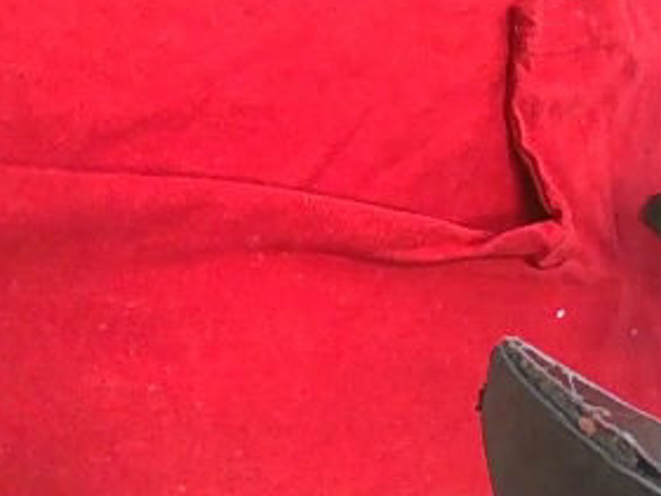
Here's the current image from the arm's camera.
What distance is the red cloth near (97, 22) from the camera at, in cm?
approx. 28.5 centimetres
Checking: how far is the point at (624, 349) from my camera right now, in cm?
approx. 44.3 centimetres
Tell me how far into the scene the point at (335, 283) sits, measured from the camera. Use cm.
approx. 34.1 centimetres
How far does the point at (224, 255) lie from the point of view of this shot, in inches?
approx. 12.3 inches
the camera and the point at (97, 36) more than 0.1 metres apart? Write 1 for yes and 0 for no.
1
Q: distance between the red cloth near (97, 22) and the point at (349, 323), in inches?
approx. 5.5 inches
